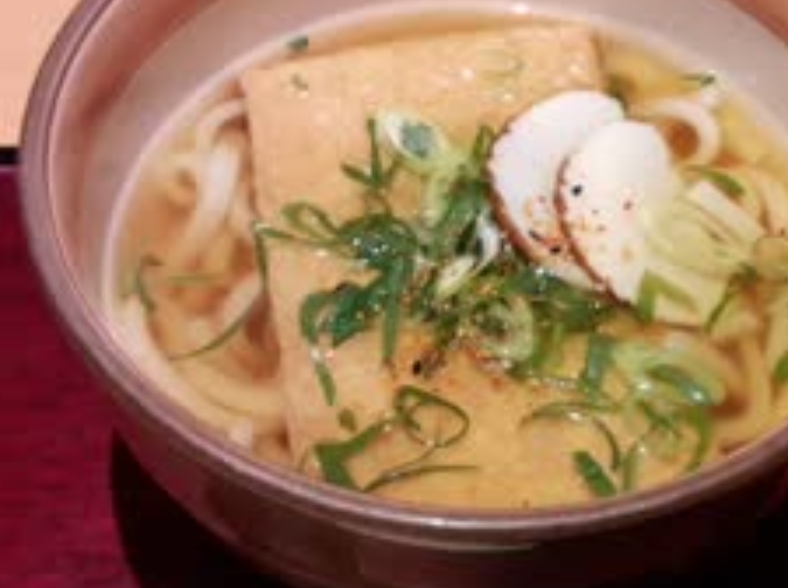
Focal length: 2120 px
Q1. What's the grasp width for the fried tofu slice at <313, 173>? In inches, please.
A1. approx. 3 inches

